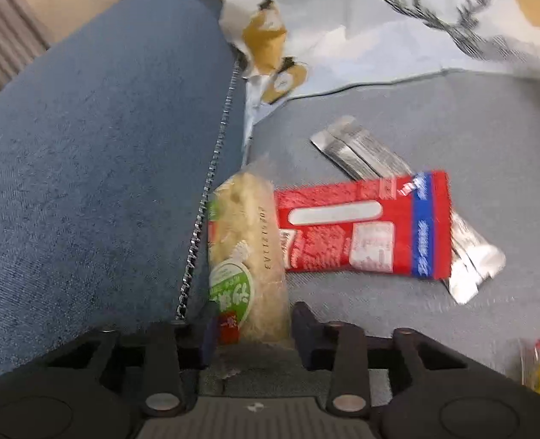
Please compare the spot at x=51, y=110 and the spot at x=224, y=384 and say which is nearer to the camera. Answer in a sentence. The spot at x=51, y=110 and the spot at x=224, y=384 differ in depth, and the closer of them is the spot at x=51, y=110.
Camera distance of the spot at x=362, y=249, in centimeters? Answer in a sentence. The distance from the camera to the spot at x=362, y=249 is 16 cm.
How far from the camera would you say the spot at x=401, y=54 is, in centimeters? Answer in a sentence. The distance from the camera to the spot at x=401, y=54 is 29 cm.
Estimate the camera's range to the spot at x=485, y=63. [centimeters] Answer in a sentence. From where the picture was taken, the spot at x=485, y=63 is about 24 cm away.
